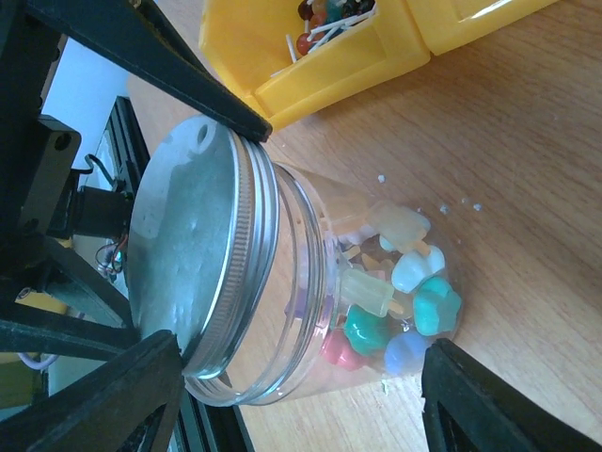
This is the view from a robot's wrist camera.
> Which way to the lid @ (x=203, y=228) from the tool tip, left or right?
Relative to the gripper, the lid @ (x=203, y=228) is on the left.
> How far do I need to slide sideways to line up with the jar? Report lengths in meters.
Measured sideways from the fingers, the position of the jar is 0.002 m left.
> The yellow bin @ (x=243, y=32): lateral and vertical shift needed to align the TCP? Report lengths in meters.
Depth aside, aligning with the yellow bin needs a move of 0.041 m left and 0.081 m up.
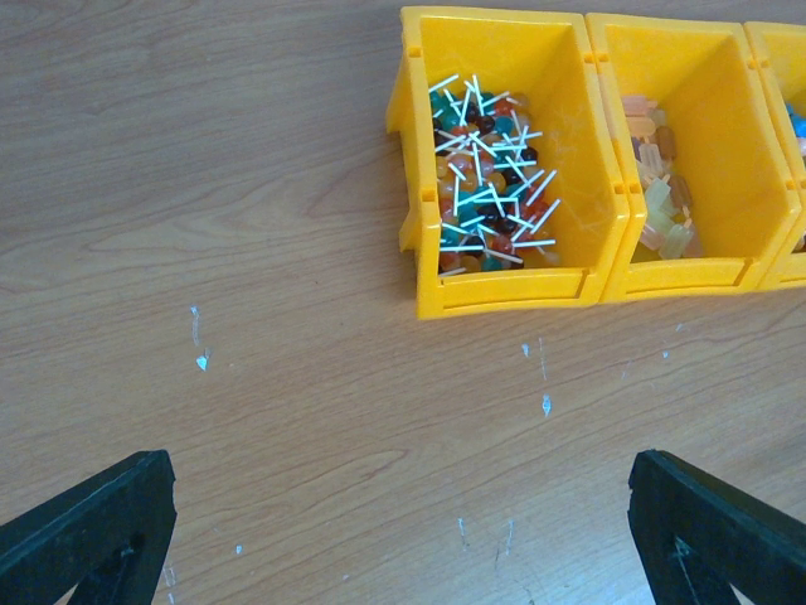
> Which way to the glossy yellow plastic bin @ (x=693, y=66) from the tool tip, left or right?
Relative to the gripper, the glossy yellow plastic bin @ (x=693, y=66) is on the right.
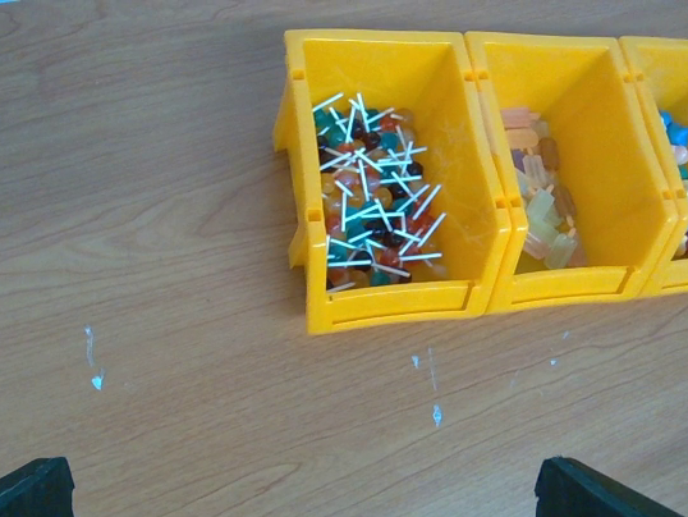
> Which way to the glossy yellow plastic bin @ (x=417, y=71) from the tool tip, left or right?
Relative to the gripper, the glossy yellow plastic bin @ (x=417, y=71) is on the right.
